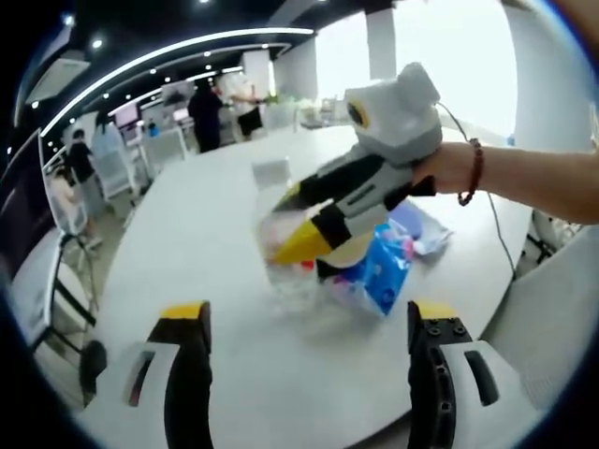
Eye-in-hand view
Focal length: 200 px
- dist the white table at column 206, row 244 to the blue tissue pack at column 380, row 271? Report lengths in millimetres. Roughly is fine.
- 297 mm.
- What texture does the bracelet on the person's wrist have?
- Beaded
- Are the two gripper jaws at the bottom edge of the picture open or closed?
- Open, spread wide apart
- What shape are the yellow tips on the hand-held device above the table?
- The yellow tips taper to a point, a bit like a beak.
